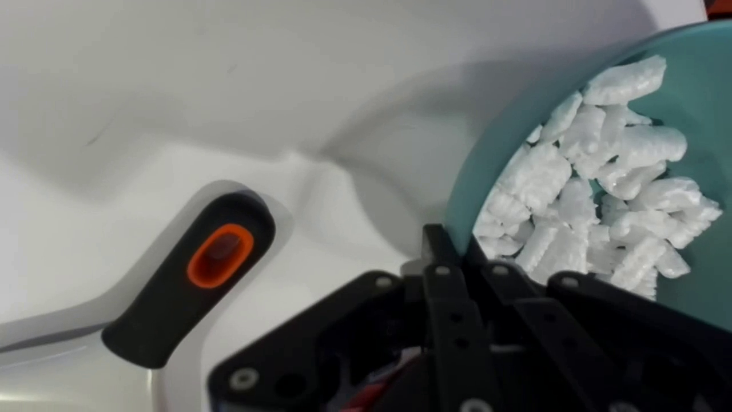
What's the biggest dimension of the black handle, in mm? Tell me briefly. -> Looks like 104 millimetres.
The black handle — how wide is it in reality, in mm? Answer in a sentence. -> It measures about 33 millimetres.
Estimate how far from the lens the black handle is. [mm] Tell me briefly. -> Close to 209 millimetres.
